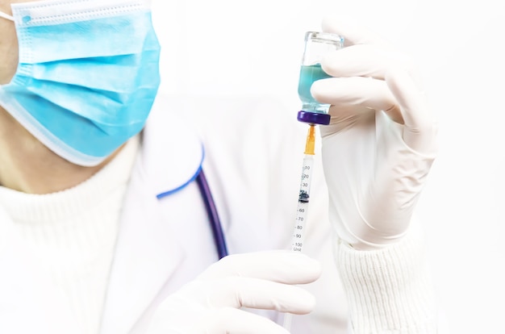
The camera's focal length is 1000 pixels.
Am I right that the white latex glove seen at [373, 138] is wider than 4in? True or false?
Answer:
false
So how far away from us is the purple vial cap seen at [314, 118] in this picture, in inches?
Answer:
24.6in or so.
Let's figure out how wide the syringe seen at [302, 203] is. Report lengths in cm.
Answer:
Somewhere near 0.7cm.
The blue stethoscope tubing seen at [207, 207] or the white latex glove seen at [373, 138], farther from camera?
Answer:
The blue stethoscope tubing, I'd say.
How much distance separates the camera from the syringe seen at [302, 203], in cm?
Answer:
Approximately 66.9cm.
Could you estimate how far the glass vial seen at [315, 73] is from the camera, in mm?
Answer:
It's 654mm away.
